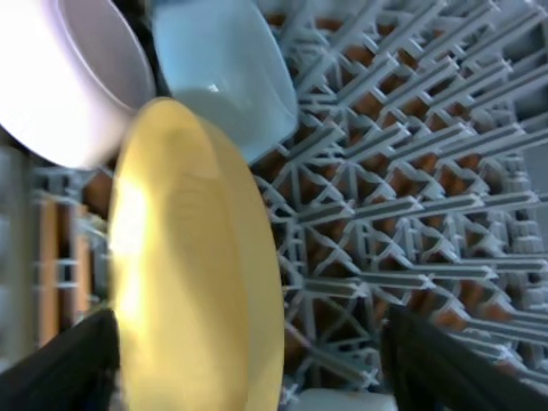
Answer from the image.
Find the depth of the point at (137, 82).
0.222 m.
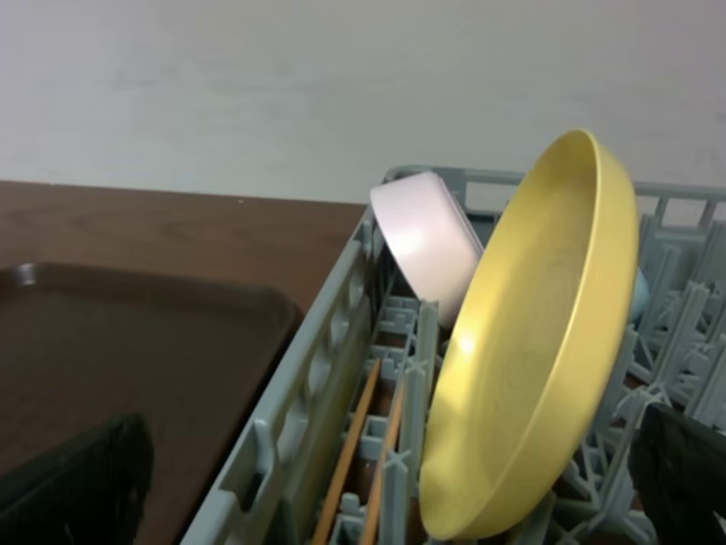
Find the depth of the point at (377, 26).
0.512 m.
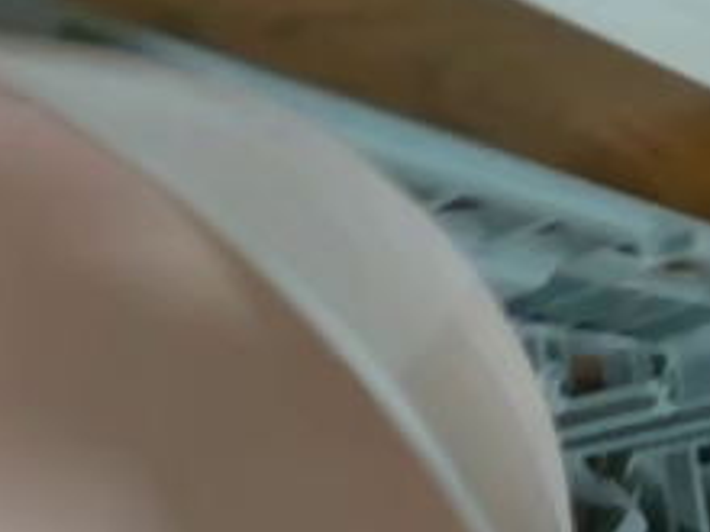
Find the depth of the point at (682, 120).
0.580 m.
